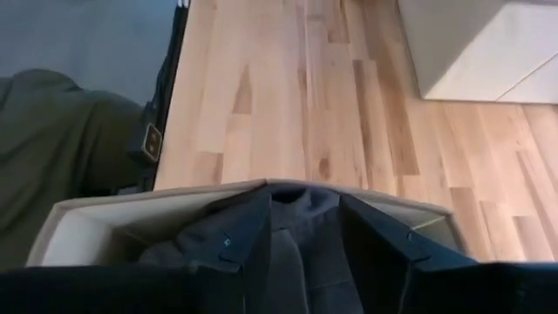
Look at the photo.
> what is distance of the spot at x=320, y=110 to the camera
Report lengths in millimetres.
483 millimetres
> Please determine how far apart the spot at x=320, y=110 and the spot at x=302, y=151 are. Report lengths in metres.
0.084 metres
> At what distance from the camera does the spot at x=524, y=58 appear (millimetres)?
396 millimetres
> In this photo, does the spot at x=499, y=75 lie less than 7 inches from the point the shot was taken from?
no
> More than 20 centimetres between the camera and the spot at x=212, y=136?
yes
